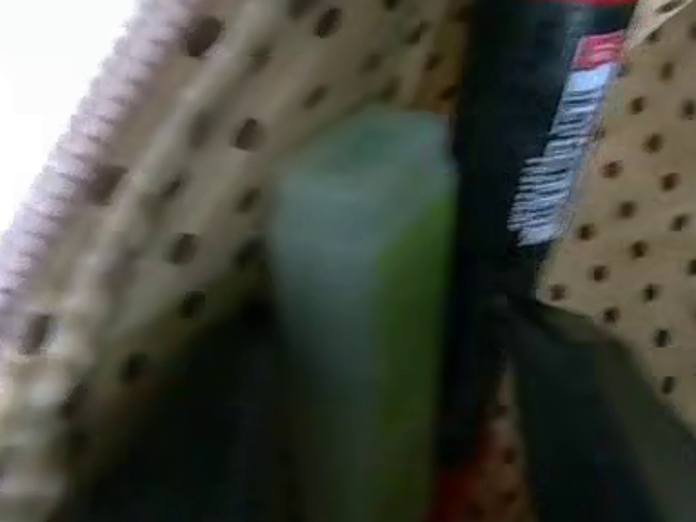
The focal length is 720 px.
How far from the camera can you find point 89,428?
2.85 inches

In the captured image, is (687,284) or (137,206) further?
(687,284)

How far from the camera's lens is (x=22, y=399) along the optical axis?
64 millimetres

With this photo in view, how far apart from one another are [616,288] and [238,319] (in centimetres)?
7.3

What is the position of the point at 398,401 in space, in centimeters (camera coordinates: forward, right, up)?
(8.7, 0.6, -1.7)

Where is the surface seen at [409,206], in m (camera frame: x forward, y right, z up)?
(0.083, 0.007, 0.006)

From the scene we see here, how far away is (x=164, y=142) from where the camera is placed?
6.5 centimetres

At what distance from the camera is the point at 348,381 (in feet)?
0.272

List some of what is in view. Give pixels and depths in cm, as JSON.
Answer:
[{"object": "light green marker", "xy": [362, 297], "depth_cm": 8.4}]

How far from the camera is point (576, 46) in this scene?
0.079 m

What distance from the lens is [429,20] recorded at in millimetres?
89

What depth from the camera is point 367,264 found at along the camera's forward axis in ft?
0.276

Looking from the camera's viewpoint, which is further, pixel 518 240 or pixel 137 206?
pixel 518 240

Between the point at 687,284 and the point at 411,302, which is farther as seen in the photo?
the point at 687,284

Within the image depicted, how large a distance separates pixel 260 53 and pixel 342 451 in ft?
0.156

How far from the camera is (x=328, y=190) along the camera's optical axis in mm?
82

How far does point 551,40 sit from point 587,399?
0.038m
